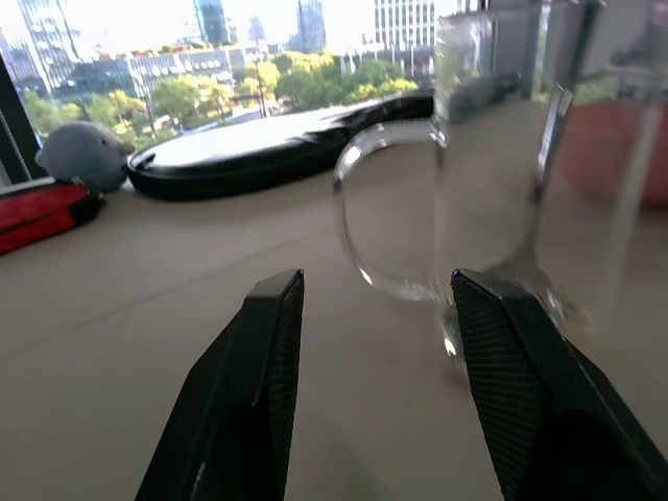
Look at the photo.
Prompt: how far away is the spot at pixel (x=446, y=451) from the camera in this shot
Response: 0.085 m

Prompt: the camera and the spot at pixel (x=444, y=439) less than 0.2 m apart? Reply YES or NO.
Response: YES

